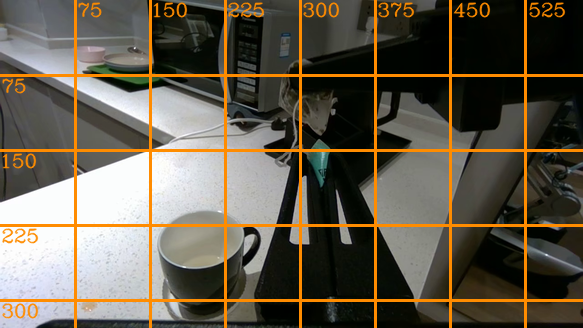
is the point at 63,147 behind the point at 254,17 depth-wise Yes
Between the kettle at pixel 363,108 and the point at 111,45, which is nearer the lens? The kettle at pixel 363,108
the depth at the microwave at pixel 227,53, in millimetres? About 811 mm
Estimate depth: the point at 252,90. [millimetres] About 835 mm
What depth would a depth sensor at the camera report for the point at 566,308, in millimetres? About 1487 mm
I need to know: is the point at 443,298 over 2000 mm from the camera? No
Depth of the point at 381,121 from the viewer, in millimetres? About 818 mm
